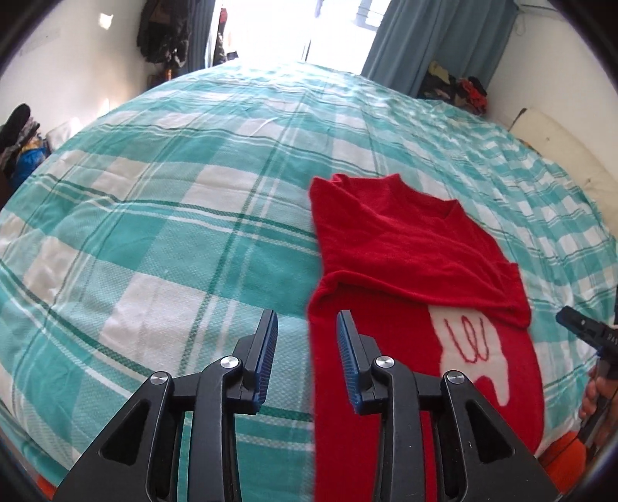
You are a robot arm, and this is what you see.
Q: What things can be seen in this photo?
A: A bed with a checked cover, a folded garment, curtains, a window, piles of clothes, black grippers and part of a person's hand.
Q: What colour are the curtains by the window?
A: The curtains are a grey-blue colour.
Q: Work out whether point [387, 103] or point [344, 59] is the more distant one.
A: point [344, 59]
Q: Work out how far point [382, 387] is from the camera's viewpoint.
A: about 2.7 in
Q: Which is farther away in this picture, point [352, 163] or the spot seen at [174, 216]?
A: point [352, 163]
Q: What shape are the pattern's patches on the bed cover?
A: Squares and rectangles.
Q: Determine the additional camera distance of point [330, 109] over point [325, 297].
A: about 12.9 in
